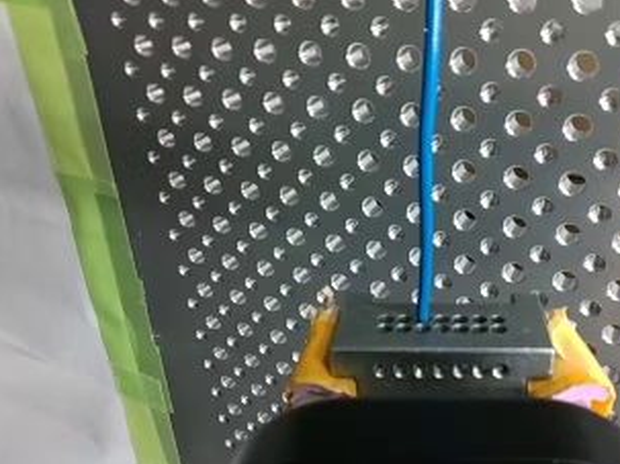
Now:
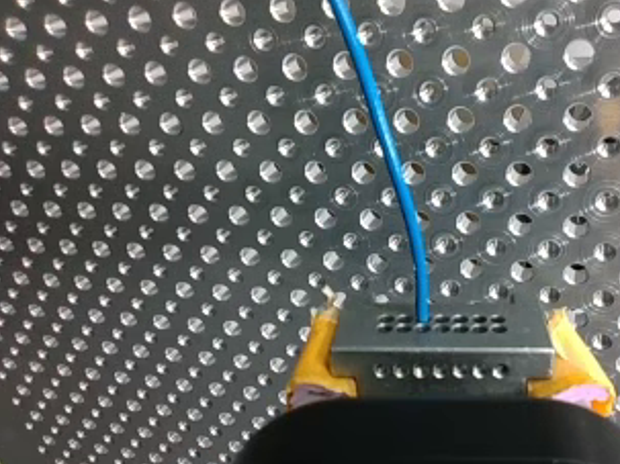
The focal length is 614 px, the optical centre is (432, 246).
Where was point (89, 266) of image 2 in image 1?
hidden
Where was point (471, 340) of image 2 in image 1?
moved
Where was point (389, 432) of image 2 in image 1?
on the gripper
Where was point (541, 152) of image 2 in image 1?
out of view
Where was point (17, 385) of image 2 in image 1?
[228, 403]
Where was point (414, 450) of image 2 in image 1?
on the gripper
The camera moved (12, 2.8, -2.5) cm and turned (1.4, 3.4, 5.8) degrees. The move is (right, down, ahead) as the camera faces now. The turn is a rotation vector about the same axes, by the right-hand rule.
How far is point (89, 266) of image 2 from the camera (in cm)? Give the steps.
Match in image 1: hidden, so can't triangulate
Depth by eye ≈ 30.3 cm
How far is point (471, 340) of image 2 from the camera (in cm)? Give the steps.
Match in image 1: it moved, so can't triangulate
Depth by eye ≈ 12.4 cm
